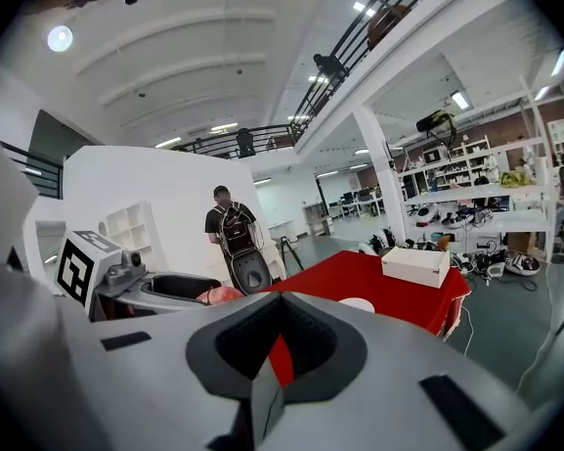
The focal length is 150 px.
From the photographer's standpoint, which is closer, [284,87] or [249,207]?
[249,207]

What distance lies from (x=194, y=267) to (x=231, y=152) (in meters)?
3.244

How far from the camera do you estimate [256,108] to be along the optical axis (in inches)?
216.34

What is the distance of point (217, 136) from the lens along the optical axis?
352.9 centimetres

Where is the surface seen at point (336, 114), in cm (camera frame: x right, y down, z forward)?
(98.8, -201.3, 221.3)

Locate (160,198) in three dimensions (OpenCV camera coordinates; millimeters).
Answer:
(-1840, -409, 1866)

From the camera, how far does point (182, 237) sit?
1923 mm

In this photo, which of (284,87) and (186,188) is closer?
(186,188)

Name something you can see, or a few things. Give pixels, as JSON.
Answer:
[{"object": "plate", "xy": [357, 305]}]

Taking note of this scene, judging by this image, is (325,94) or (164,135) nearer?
(325,94)

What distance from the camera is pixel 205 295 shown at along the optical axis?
0.164m

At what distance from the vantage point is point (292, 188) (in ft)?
16.623

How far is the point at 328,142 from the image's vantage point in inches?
127.73

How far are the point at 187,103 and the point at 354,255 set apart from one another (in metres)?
6.784

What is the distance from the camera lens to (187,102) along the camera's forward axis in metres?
3.850

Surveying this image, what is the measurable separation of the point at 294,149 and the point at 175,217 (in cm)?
350.9

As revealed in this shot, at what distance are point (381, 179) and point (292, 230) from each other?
331.2 centimetres

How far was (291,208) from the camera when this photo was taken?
16.586 feet
